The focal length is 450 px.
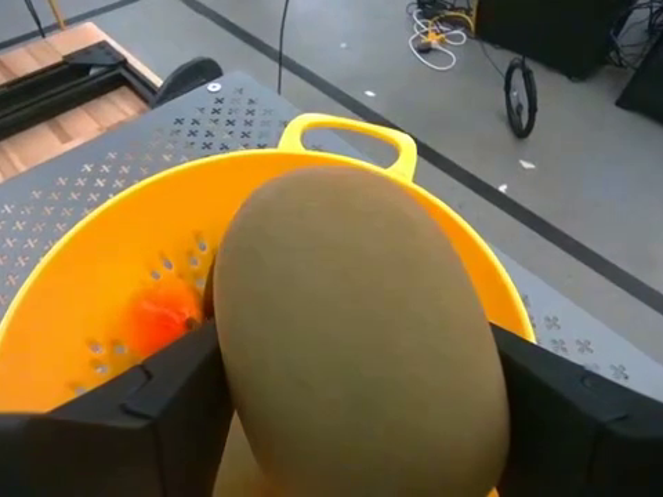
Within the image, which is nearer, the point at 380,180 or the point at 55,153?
the point at 380,180

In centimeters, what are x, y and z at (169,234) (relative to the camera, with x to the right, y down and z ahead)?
(-6.4, -0.6, 17.3)

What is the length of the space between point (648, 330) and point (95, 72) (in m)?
1.560

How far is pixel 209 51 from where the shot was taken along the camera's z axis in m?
2.231

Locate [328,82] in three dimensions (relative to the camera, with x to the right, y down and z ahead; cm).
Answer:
(-1.7, -77.5, 208.6)

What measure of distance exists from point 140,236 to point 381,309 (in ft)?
0.410

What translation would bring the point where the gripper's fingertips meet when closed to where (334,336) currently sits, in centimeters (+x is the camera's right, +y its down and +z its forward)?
(-0.6, -0.6, -4.1)

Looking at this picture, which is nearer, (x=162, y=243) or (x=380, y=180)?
(x=380, y=180)

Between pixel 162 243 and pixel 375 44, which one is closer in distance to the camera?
pixel 162 243

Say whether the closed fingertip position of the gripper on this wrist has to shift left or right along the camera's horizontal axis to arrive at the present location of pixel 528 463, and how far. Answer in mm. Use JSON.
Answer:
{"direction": "right", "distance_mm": 29}

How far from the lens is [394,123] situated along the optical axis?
1913mm

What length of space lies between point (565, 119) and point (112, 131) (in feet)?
6.813

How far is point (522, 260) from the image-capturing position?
1505 mm

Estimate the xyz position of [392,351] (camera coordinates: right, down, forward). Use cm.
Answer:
(0.9, 1.5, 6.7)

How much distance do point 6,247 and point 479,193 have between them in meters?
1.635

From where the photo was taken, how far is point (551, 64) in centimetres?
216.0

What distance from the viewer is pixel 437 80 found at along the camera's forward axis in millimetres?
2106

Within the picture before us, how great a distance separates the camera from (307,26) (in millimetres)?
2393

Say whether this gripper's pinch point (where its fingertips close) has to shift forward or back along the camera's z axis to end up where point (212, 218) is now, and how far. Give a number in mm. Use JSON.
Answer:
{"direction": "forward", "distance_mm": 70}

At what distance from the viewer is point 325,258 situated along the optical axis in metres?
0.073

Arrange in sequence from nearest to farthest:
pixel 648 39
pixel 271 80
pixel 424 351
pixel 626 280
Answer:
pixel 424 351 → pixel 626 280 → pixel 271 80 → pixel 648 39

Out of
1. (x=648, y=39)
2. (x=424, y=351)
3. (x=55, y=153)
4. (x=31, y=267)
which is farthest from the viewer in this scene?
(x=648, y=39)

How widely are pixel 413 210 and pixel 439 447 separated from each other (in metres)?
0.039

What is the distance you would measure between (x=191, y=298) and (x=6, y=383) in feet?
0.228

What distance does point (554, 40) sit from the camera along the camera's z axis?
208.8 centimetres

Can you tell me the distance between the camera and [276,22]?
240.9 centimetres

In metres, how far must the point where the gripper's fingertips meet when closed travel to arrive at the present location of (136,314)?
0.097
